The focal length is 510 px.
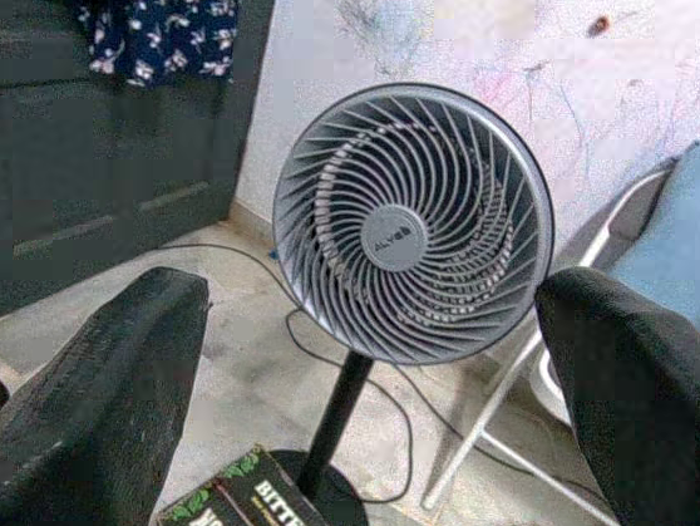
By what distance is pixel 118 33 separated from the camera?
2.850ft

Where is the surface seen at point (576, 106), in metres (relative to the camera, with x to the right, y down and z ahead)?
(0.444, -0.308, 1.007)

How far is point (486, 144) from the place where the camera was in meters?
0.41

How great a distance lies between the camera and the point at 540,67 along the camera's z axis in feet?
3.32

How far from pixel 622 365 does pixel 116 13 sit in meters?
0.99

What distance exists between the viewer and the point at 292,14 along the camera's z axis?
1217 mm

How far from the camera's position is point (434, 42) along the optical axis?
108.9 cm

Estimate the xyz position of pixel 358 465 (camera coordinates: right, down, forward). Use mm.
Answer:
(15, 395, 1002)

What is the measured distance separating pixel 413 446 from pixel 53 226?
0.86 metres

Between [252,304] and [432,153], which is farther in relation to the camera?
[252,304]

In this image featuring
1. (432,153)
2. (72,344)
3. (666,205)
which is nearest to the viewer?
(72,344)

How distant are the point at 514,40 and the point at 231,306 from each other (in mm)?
859

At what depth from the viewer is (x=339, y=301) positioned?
50.0cm

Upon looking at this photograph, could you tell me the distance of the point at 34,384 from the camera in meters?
0.06

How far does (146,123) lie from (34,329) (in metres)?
0.49

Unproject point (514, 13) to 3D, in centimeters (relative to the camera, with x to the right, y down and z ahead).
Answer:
(32.3, -49.0, 99.7)

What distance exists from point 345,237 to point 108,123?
75.7 centimetres

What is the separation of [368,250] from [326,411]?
35.4cm

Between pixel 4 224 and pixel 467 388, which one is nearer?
pixel 4 224

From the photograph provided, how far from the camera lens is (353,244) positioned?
1.571 feet

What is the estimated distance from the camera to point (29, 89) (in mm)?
843

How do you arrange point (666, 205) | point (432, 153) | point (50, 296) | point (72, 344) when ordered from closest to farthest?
point (72, 344) < point (432, 153) < point (666, 205) < point (50, 296)

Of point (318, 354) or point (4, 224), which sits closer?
point (4, 224)
